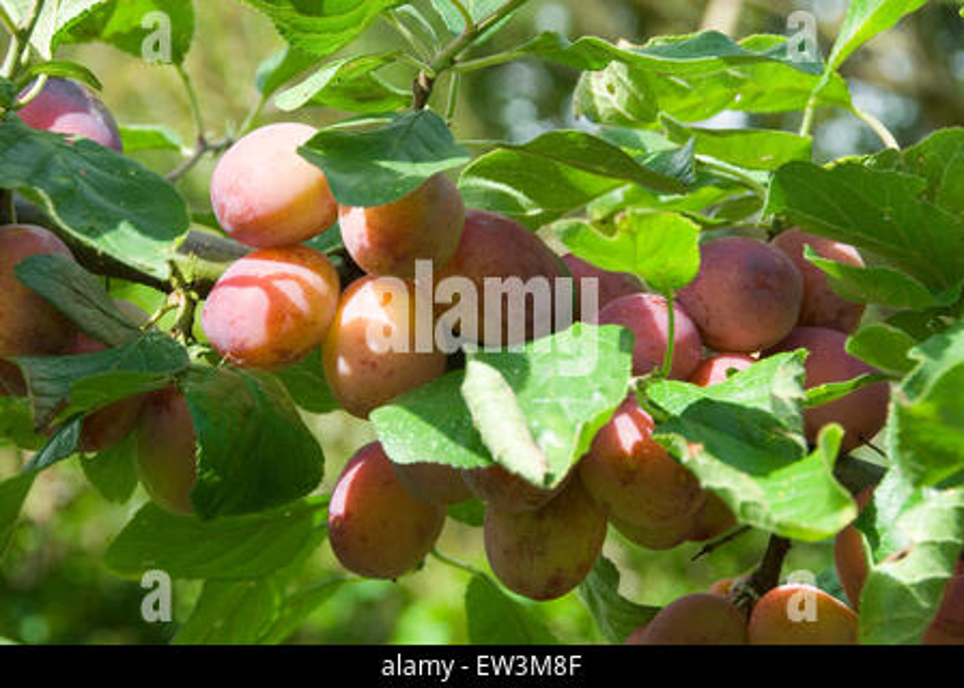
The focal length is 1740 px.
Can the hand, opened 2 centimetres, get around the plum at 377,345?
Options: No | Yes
No

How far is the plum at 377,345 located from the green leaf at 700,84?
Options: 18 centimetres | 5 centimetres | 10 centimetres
18 centimetres

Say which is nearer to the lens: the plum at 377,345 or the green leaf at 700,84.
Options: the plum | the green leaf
the plum

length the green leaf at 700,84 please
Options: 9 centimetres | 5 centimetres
9 centimetres

